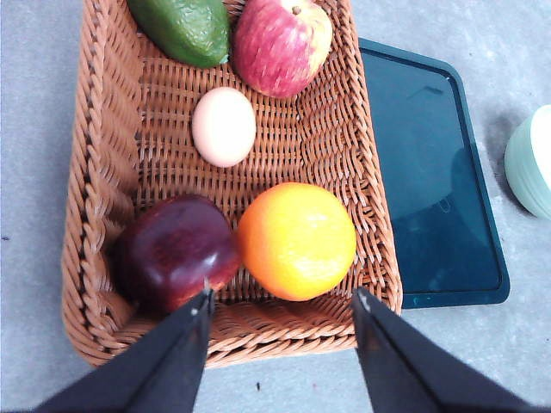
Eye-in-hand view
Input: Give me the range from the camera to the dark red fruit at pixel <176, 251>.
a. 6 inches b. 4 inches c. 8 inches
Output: c. 8 inches
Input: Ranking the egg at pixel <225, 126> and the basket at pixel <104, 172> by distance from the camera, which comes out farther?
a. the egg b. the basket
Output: a. the egg
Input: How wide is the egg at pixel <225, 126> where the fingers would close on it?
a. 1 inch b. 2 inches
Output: b. 2 inches
